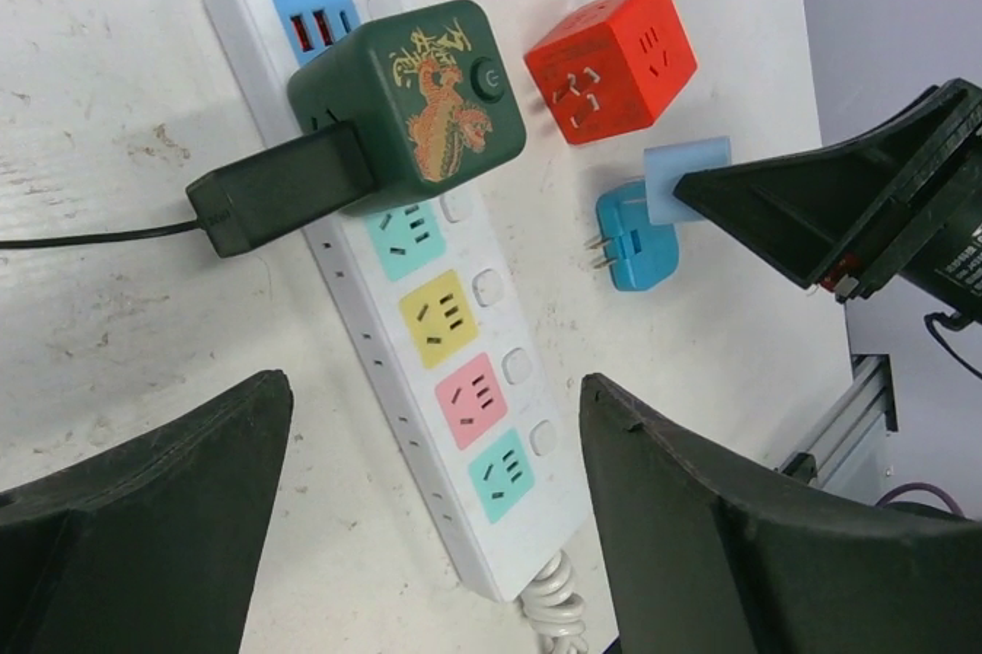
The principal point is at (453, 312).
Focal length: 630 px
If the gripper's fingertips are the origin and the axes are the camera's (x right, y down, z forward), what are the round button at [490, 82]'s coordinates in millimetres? (17, -95, 63)
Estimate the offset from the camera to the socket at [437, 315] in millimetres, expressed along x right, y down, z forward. (-7, 1, 276)
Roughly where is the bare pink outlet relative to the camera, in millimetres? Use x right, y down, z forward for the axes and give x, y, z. (7, 36, 287)
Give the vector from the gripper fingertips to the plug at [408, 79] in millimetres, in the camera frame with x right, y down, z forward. (-9, -89, 45)
